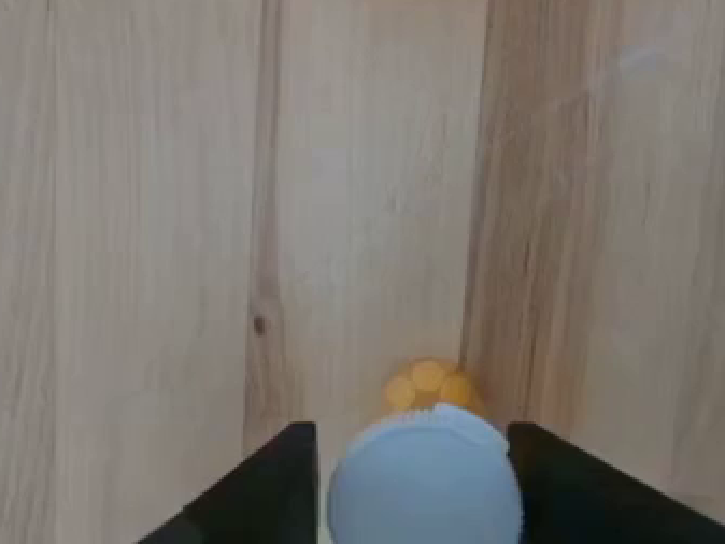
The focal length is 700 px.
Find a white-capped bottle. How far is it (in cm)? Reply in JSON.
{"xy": [427, 506], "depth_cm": 9.2}
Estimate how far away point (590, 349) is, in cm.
15.1
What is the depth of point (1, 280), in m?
0.164
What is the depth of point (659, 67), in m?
0.142
